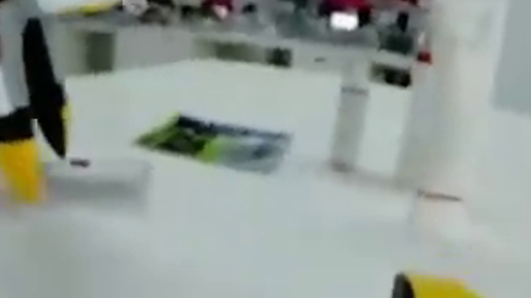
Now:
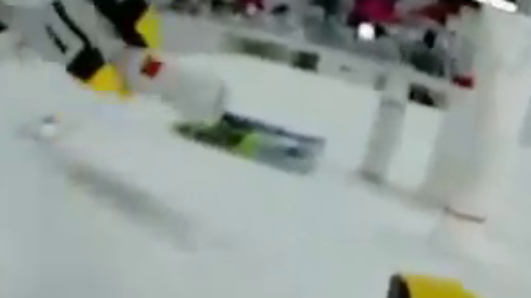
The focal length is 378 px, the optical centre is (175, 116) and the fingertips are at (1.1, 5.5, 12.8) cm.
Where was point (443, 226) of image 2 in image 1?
[416, 209]
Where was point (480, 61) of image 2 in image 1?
[436, 36]
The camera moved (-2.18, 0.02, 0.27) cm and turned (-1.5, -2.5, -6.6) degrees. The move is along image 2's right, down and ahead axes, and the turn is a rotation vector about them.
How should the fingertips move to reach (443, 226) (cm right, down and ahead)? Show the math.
In image 1: (416, 209)
Lens distortion: too large to triangulate
Depth by eye ≈ 22.6 cm
Right of the camera ≈ 20.4 cm
Down from the camera ≈ 8.4 cm
From the fingertips = (right, down, depth) − fingertips = (20.4, 8.4, 22.6) − (1.1, 5.5, 12.8) = (19.3, 2.9, 9.8) cm
Between the fingers? no
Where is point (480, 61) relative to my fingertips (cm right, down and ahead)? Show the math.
In image 1: (436, 36)
Lens distortion: too large to triangulate
Depth by eye ≈ 19.8 cm
Right of the camera ≈ 21.2 cm
Down from the camera ≈ -3.9 cm
From the fingertips = (right, down, depth) − fingertips = (21.2, -3.9, 19.8) − (1.1, 5.5, 12.8) = (20.1, -9.4, 7.0) cm
Between the fingers? no
